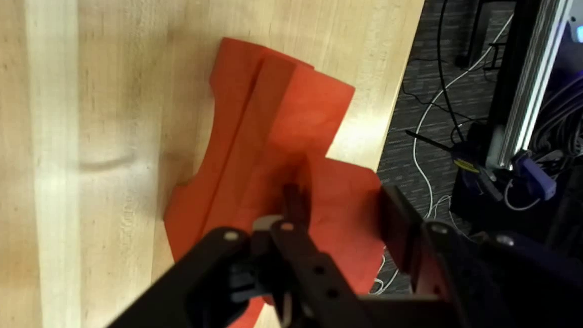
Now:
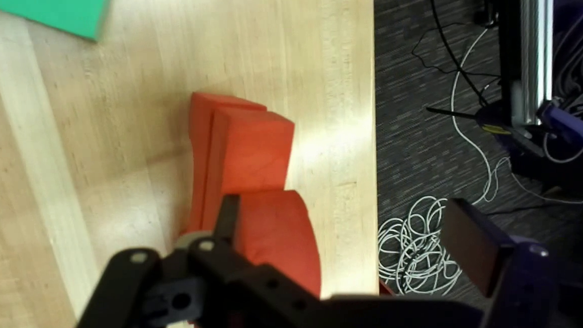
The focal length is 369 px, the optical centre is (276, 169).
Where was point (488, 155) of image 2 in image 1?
[433, 190]
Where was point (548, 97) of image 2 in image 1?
[524, 148]
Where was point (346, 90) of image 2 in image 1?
[373, 87]
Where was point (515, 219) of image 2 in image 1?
hidden
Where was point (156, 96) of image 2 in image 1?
[193, 35]
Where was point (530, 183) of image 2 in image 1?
[462, 223]
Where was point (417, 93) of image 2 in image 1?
hidden
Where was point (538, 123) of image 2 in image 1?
[510, 168]
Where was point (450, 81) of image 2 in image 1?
[421, 113]
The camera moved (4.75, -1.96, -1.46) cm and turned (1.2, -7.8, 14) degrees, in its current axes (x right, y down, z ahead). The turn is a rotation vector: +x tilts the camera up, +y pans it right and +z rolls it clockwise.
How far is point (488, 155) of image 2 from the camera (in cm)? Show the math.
Match in image 1: (433, 190)
Lens distortion: small
Corrected for the turn = (433, 190) rotated by (-1.2, 7.8, -14) degrees = (497, 152)
Parallax in x = 497 − 488 = 9 px, too small to triangulate
Depth by eye ≈ 190.5 cm
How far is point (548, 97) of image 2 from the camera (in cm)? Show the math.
Match in image 1: (524, 148)
Lens distortion: small
Corrected for the turn = (524, 148) rotated by (-1.2, 7.8, -14) degrees = (590, 82)
Parallax in x = 590 − 548 = 42 px
Pixels from centre = 590 − 276 = 314 px
Depth = (focal length × move right − pixels from centre × move ahead) / parallax = (369 × 4.75 − 314 × (-1.46)) / 42 = (1752.75 − (-458.44)) / 42 = 2211.19 / 42 = 52.6 cm
